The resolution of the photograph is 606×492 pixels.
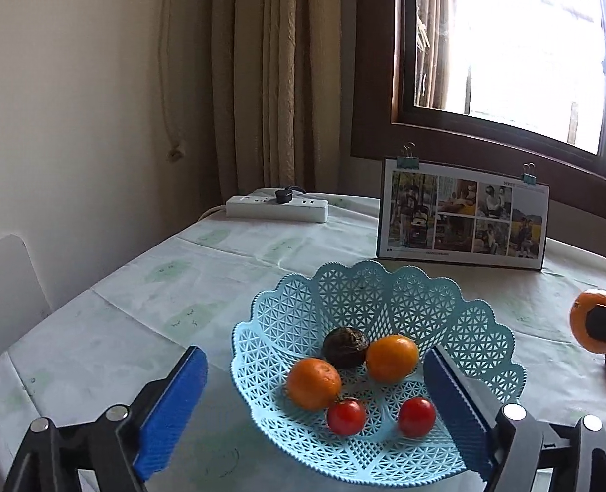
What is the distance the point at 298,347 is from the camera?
0.835 ft

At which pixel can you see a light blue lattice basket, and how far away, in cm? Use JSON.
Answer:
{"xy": [369, 286], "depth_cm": 29.6}

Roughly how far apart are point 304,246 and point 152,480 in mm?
365

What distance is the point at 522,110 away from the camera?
2.496 feet

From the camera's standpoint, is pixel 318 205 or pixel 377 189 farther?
pixel 377 189

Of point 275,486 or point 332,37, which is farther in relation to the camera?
point 332,37

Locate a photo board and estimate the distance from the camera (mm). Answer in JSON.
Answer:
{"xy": [463, 216], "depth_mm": 403}

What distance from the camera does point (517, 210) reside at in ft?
1.281

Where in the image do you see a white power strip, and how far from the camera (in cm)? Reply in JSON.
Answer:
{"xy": [277, 207], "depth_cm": 54.5}

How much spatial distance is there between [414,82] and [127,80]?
819mm

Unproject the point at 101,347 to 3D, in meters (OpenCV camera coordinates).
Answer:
(-0.210, 0.100, 0.253)

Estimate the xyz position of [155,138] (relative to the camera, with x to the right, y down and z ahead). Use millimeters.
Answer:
(-387, -289, 703)

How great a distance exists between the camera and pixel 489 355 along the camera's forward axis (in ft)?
0.671

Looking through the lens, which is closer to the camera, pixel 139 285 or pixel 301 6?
pixel 139 285

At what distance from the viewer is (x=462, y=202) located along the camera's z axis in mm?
400

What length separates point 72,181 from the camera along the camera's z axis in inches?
20.47

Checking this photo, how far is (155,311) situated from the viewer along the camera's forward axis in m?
0.310

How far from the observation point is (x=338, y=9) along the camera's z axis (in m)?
0.656

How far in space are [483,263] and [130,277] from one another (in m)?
0.515

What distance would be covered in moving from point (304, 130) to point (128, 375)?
29.17 inches

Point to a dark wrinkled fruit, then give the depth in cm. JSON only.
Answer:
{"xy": [345, 348], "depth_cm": 23.7}
